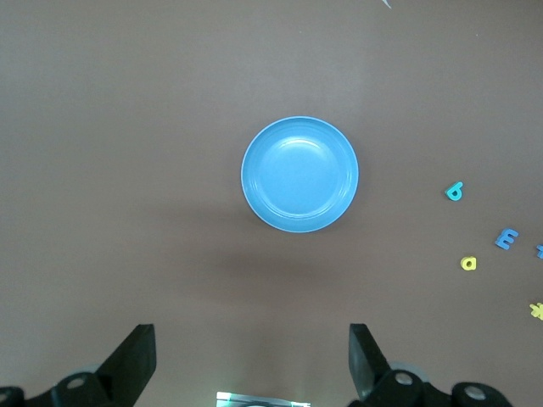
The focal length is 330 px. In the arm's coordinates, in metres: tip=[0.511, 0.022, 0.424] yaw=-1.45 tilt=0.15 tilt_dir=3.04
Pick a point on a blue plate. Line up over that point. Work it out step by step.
Blue plate: at (300, 165)
Going straight down, the gripper lands at: (276, 186)
Offset right in the image ≈ 0.043 m
Offset up in the image ≈ 0.035 m
Image right, in the arm's axes = (cos(yaw), sin(yaw)) = (cos(-1.45), sin(-1.45)) = (0.121, -0.993)
Image up, in the arm's axes = (-sin(yaw), cos(yaw)) = (0.993, 0.121)
Move = offset right · image right + offset up · image up = 0.043 · (0.121, -0.993) + 0.035 · (0.993, 0.121) = (0.040, -0.038) m
New position = tip + move = (0.511, 0.022) + (0.040, -0.038) = (0.551, -0.016) m
Length of the move = √(0.040² + (-0.038)²) = 0.055 m
Lined up to begin with (within 0.02 m)? 0.055 ≥ 0.02, so no
